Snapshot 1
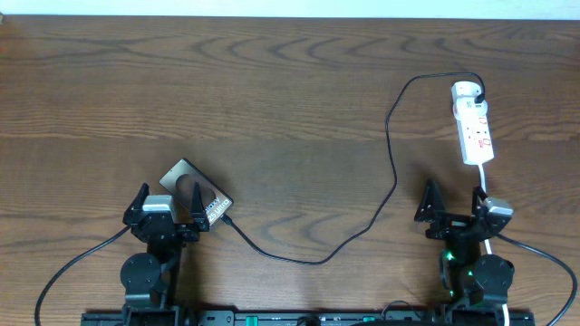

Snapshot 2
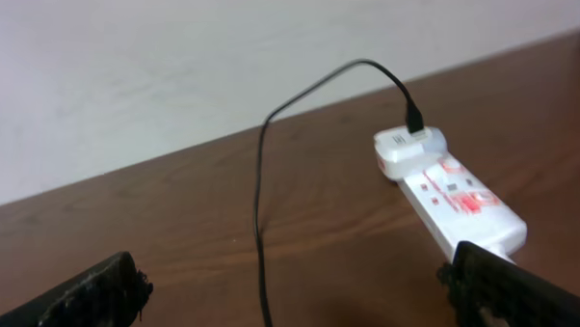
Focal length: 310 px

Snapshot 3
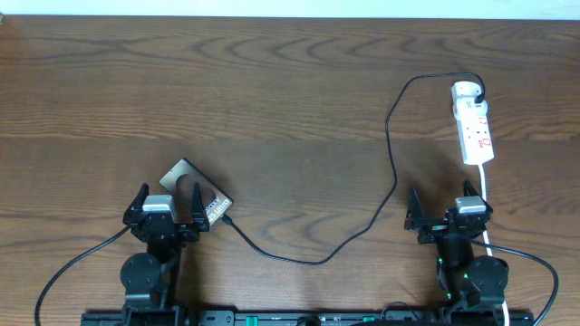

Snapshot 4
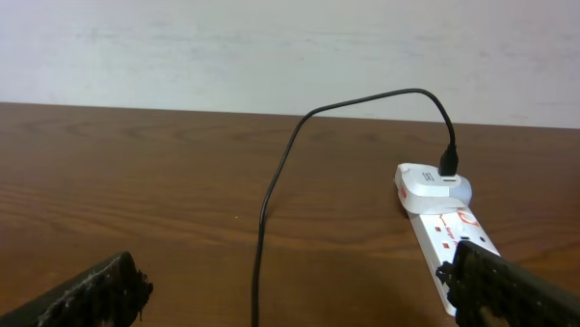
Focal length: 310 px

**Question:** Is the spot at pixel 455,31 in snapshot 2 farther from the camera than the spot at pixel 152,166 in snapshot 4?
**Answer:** Yes

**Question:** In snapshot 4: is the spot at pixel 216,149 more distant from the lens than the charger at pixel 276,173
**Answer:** Yes

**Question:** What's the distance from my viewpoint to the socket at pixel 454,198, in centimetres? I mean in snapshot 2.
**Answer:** 29.0

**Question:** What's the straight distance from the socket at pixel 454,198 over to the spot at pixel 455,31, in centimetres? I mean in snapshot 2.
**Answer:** 40.8

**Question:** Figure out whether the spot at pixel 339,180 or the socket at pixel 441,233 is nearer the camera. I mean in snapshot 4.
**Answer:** socket at pixel 441,233

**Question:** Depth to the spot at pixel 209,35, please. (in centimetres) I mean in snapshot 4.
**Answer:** 55.6

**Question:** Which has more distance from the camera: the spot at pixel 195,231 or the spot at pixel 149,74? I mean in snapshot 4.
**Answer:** spot at pixel 149,74

